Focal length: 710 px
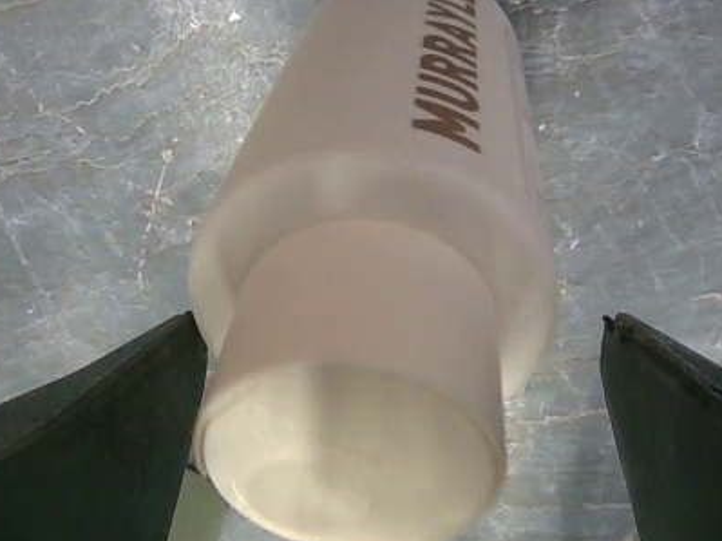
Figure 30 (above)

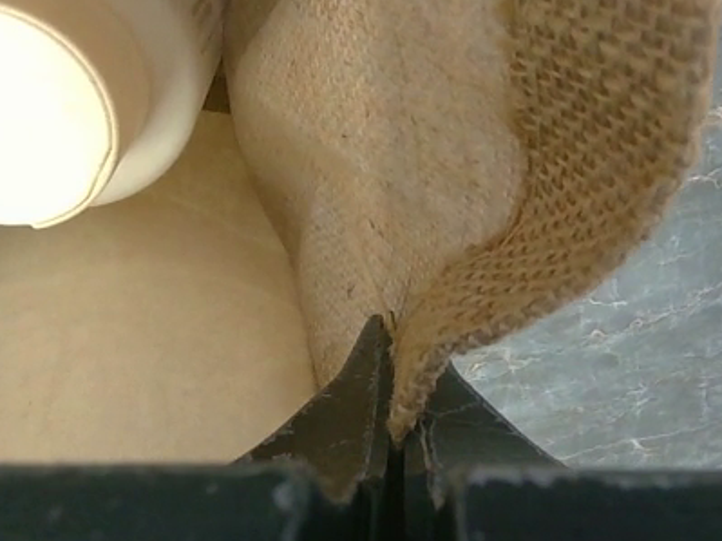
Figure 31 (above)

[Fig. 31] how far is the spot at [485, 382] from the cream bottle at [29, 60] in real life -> Around 300 millimeters
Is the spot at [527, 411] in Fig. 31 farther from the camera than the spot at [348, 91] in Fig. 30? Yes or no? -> Yes
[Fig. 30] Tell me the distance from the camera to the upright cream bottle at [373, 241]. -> Around 106 millimeters
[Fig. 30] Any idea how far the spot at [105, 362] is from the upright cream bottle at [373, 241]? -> Around 48 millimeters
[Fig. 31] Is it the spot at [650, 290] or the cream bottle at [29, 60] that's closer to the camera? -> The cream bottle at [29, 60]
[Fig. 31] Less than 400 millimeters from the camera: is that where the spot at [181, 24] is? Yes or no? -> Yes
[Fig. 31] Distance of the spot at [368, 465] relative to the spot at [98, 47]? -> Around 108 millimeters
